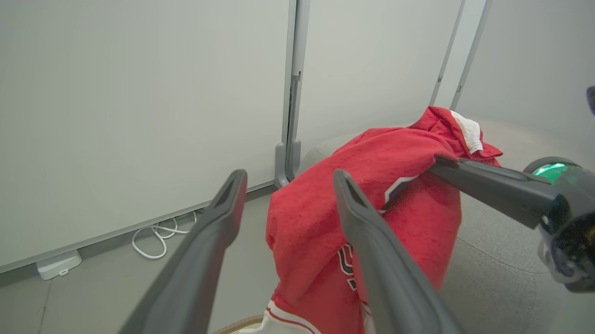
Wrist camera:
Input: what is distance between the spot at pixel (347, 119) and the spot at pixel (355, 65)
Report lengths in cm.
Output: about 23.6 cm
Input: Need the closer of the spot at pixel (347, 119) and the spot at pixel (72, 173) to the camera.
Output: the spot at pixel (72, 173)
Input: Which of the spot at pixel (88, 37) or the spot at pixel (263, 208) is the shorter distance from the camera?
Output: the spot at pixel (88, 37)
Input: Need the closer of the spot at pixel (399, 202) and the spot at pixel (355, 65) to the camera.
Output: the spot at pixel (399, 202)
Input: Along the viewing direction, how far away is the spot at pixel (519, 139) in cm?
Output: about 68.7 cm
